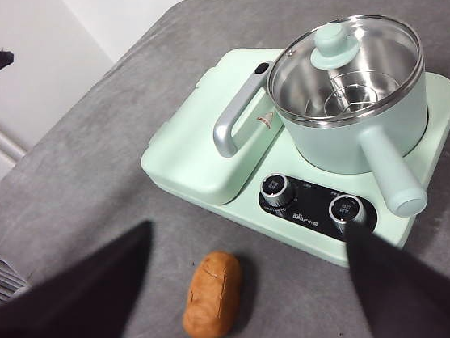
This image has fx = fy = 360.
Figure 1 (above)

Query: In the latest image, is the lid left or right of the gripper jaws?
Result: right
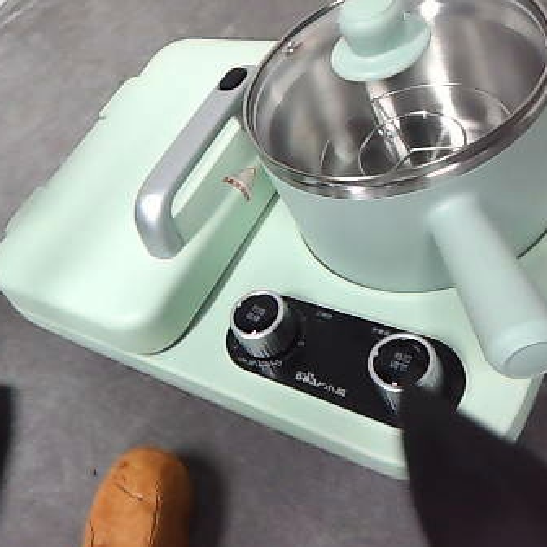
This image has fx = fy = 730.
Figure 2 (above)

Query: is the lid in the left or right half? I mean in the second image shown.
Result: right
